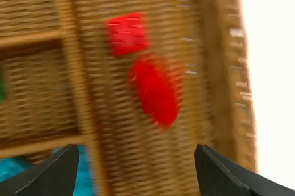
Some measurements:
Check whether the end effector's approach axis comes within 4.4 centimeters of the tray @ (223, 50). no
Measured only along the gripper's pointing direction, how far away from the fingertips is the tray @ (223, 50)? approx. 8.8 centimeters
